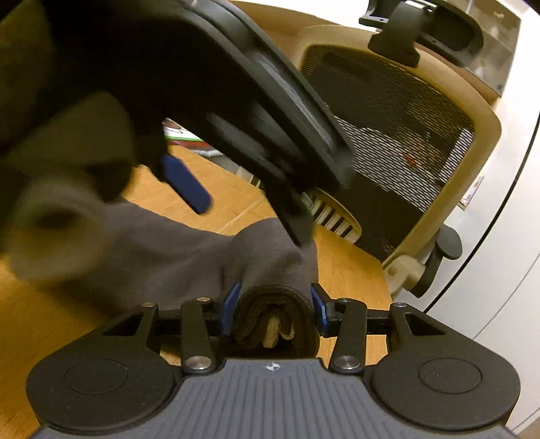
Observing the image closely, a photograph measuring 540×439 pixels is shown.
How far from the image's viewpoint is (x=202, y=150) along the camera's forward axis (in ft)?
1.891

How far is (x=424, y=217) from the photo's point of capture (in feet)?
1.363

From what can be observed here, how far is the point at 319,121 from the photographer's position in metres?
0.069

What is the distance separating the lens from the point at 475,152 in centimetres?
30.7

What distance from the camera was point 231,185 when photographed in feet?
1.396

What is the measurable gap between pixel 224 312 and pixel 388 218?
0.441 meters

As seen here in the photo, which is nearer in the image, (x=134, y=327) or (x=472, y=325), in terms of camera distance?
(x=134, y=327)

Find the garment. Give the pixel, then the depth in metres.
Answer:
(273, 267), 0.131 metres

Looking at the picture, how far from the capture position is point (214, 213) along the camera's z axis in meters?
0.314

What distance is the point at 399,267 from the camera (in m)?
0.439

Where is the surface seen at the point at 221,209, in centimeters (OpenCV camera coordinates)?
(-6.8, -2.8, 33.5)

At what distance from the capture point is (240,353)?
5.13 inches

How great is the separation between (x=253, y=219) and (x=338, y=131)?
0.963 feet

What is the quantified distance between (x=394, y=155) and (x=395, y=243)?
0.566ft

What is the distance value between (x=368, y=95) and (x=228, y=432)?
1.634 ft

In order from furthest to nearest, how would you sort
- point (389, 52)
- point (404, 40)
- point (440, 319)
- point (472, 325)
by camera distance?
point (440, 319) → point (472, 325) → point (389, 52) → point (404, 40)

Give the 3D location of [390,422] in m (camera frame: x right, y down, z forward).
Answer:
(0.023, 0.038, 0.034)

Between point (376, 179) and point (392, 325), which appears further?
point (376, 179)
